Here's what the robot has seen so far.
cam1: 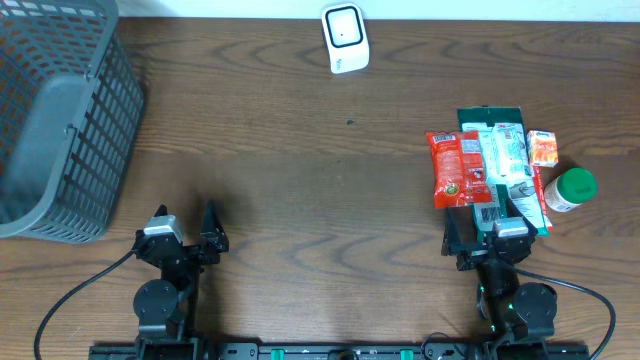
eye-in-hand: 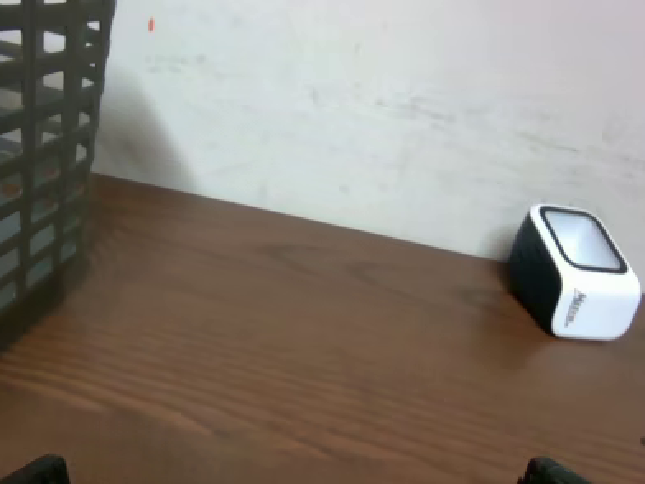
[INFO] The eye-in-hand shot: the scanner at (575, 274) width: 142 millimetres
